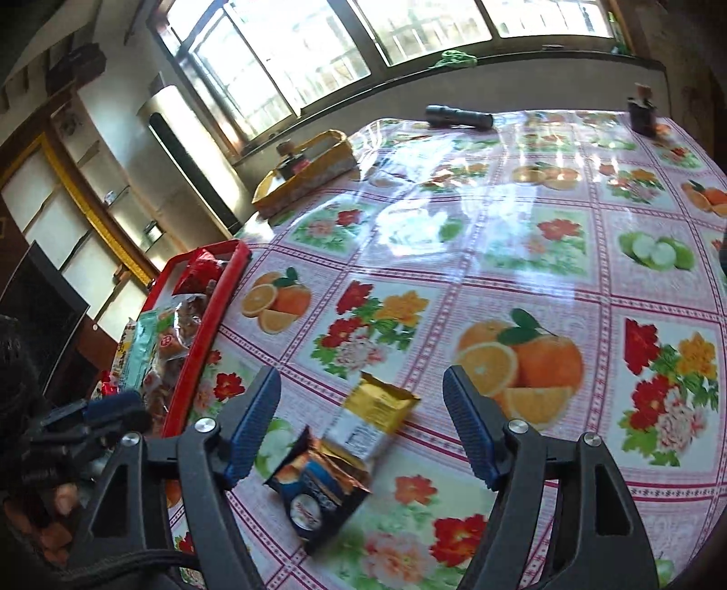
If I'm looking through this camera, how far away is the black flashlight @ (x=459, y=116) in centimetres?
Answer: 43.6
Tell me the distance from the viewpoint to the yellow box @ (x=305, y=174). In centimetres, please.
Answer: 39.5
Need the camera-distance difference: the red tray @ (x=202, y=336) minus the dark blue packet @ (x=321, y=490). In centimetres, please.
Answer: 13.8
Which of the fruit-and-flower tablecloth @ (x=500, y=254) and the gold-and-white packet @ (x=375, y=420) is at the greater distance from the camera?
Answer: fruit-and-flower tablecloth
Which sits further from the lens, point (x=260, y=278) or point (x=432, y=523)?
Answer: point (x=260, y=278)
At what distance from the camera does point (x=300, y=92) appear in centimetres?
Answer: 140.3
